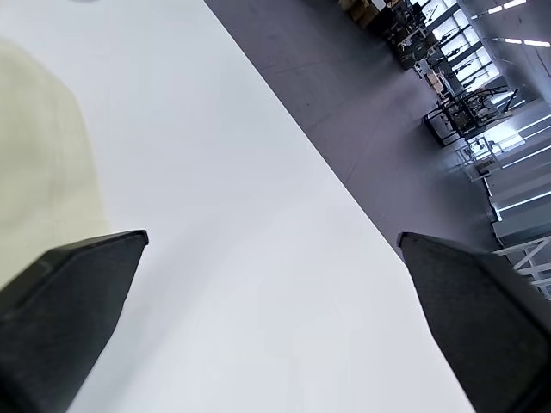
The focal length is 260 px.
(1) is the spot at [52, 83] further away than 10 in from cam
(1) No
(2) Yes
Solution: (1)
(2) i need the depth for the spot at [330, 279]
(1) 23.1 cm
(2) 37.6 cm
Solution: (1)
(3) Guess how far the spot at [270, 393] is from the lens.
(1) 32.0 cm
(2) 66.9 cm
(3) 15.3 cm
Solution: (3)
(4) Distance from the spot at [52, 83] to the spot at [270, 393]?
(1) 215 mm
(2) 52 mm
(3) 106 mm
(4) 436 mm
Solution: (1)
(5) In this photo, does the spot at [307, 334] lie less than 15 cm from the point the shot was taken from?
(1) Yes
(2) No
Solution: (2)
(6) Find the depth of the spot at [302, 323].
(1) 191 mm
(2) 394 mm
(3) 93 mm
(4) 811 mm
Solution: (1)
